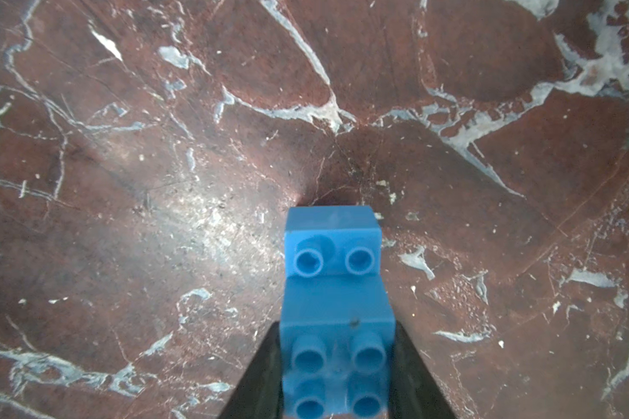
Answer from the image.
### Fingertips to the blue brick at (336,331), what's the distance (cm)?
Distance is 1.9 cm.

